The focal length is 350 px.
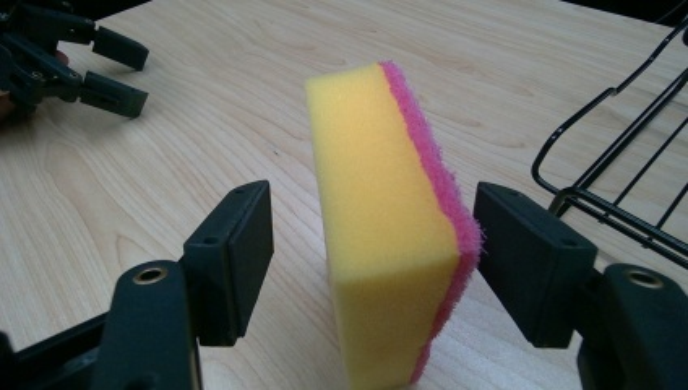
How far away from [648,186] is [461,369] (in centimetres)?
16.7

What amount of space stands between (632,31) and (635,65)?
60 mm

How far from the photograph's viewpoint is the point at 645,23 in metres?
0.331

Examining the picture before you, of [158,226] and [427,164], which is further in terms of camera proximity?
[158,226]

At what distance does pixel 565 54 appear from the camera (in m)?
0.305

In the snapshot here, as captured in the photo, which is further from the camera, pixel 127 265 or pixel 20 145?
pixel 20 145

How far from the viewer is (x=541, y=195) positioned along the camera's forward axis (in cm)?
20.8

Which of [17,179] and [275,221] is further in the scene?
[17,179]

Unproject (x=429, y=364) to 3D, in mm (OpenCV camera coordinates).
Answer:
(37, 74, 152)

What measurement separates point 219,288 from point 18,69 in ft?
0.820

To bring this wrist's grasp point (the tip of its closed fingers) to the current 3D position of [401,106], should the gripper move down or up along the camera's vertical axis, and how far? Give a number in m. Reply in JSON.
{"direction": "up", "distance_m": 0.030}

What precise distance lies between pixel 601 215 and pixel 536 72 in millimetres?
180

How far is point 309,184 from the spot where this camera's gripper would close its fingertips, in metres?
0.117

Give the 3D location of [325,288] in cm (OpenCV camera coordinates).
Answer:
(-0.9, 4.7, 17.9)

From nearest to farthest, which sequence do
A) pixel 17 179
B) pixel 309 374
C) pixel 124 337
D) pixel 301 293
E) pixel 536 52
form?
pixel 124 337 → pixel 309 374 → pixel 301 293 → pixel 17 179 → pixel 536 52

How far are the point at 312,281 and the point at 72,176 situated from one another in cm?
19.1

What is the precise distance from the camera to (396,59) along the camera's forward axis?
0.315 metres

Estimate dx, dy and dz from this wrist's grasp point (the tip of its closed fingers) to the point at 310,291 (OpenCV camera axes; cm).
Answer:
(-2.5, 4.2, 6.6)

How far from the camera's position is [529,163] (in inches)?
8.89

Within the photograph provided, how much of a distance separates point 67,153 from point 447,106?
285 millimetres

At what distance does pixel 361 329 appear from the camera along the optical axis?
85 mm

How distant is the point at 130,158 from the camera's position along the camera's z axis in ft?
0.824

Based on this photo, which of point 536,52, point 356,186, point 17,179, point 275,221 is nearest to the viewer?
point 356,186

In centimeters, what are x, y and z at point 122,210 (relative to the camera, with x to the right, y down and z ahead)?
(-13.9, 1.0, 22.0)

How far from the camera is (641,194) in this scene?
0.680ft

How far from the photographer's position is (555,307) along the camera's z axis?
0.073 metres

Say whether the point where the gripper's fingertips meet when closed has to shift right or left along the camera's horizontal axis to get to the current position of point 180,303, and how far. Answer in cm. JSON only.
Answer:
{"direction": "left", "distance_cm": 3.6}
